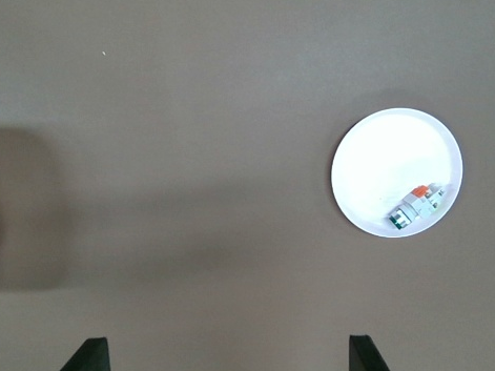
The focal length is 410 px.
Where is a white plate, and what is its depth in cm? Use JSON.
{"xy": [398, 149], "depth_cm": 57.8}
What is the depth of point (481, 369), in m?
0.644
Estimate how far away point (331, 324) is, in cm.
63.6
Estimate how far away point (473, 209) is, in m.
0.595
